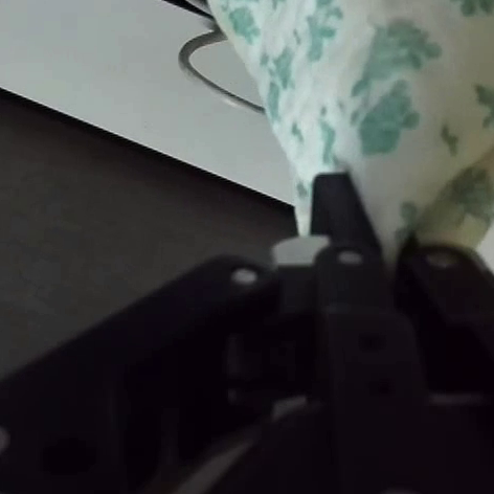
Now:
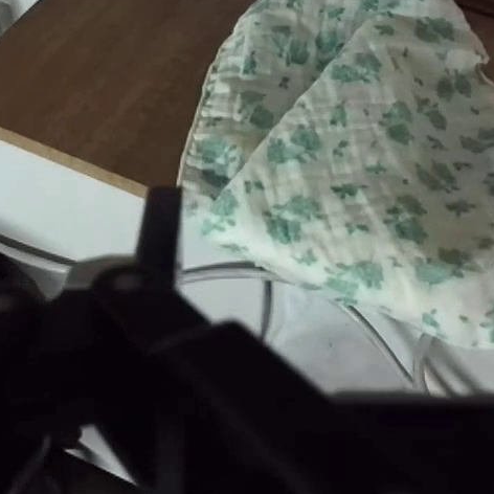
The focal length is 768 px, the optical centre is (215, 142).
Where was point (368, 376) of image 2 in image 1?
out of view
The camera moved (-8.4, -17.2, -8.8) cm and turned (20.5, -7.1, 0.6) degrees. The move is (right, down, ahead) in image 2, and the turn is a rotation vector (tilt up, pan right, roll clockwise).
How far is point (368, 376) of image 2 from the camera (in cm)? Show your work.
Same point in image 1: out of view, so can't triangulate
Depth by eye: about 63.9 cm
